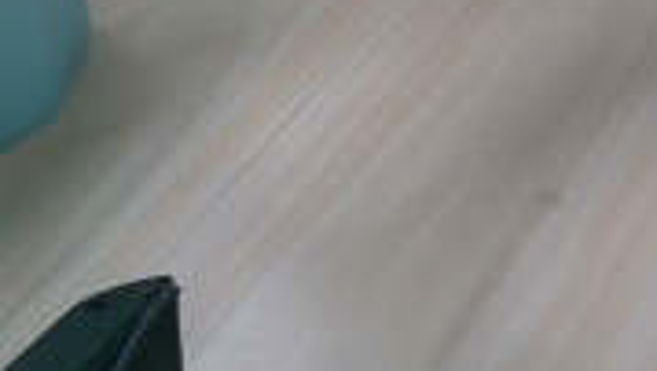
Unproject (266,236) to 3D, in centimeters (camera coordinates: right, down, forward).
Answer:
(-1.2, 1.1, 16.3)

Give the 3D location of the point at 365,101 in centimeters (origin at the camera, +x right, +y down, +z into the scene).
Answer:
(0.9, -1.9, 19.1)

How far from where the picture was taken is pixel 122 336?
0.264ft

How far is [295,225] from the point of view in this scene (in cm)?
16.5

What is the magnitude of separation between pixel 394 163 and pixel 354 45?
40 mm

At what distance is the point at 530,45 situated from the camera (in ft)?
0.686

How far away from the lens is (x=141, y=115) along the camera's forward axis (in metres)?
0.183

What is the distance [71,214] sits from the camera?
0.537 ft

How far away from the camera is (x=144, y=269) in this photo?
0.511ft

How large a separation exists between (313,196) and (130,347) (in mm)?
94

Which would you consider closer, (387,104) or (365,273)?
(365,273)

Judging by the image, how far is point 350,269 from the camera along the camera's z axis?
159 mm

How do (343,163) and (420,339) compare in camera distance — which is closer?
(420,339)

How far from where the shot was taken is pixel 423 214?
0.169 meters

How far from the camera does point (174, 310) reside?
91 millimetres

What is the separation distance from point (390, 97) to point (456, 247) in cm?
4.5

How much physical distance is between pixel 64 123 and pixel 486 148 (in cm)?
9.3

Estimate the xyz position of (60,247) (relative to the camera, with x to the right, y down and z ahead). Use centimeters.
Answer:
(-5.1, 1.2, 15.8)

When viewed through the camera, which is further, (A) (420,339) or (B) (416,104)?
(B) (416,104)

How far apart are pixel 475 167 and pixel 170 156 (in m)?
0.067

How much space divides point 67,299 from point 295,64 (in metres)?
0.080
